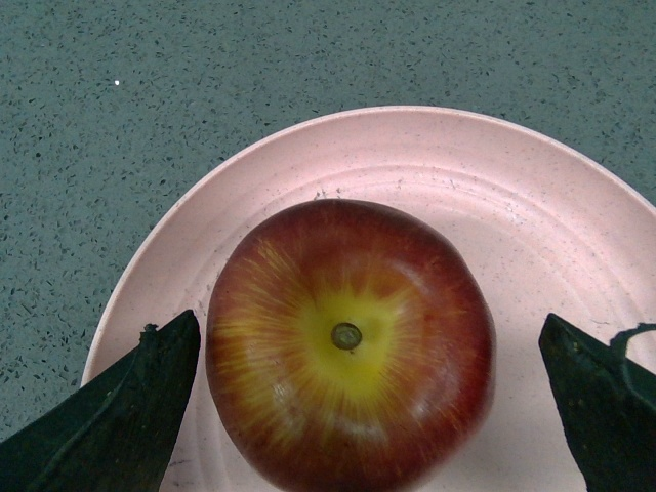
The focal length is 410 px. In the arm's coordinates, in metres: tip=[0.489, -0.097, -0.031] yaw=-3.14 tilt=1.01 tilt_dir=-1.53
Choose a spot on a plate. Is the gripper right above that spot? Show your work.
Plate: at (492, 196)
Going straight down, the gripper lands at: (368, 326)
Offset right in the picture ≈ 0.056 m
Offset up in the picture ≈ 0.069 m
Picture right, in the arm's axes = (cos(yaw), sin(yaw)) = (cos(-3.14), sin(-3.14)) = (-1.000, -0.002)
Picture up, in the arm's axes = (-sin(yaw), cos(yaw)) = (0.002, -1.000)
Move = offset right × picture right + offset up × picture up = 0.056 × (-1.000, -0.002) + 0.069 × (0.002, -1.000) = (-0.056, -0.069) m
Goal = tip + move = (0.489, -0.097) + (-0.056, -0.069) = (0.433, -0.166) m
Length of the move = √((-0.056)² + (-0.069)²) = 0.089 m
Lined up (within 0.02 m)? 0.089 ≥ 0.02, so no
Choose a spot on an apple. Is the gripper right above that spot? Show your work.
Apple: at (349, 401)
Going straight down, the gripper lands at: (368, 326)
Offset right in the picture ≈ -0.005 m
Offset up in the picture ≈ -0.019 m
Picture right, in the arm's axes = (cos(yaw), sin(yaw)) = (cos(-3.14), sin(-3.14)) = (-1.000, -0.002)
Picture up, in the arm's axes = (-sin(yaw), cos(yaw)) = (0.002, -1.000)
Move = offset right × picture right + offset up × picture up = -0.005 × (-1.000, -0.002) + (-0.019) × (0.002, -1.000) = (0.005, 0.019) m
Goal = tip + move = (0.489, -0.097) + (0.005, 0.019) = (0.494, -0.078) m
Length of the move = √(0.005² + 0.019²) = 0.01965 m
Lined up (within 0.02 m)? 0.01965 < 0.02, so yes
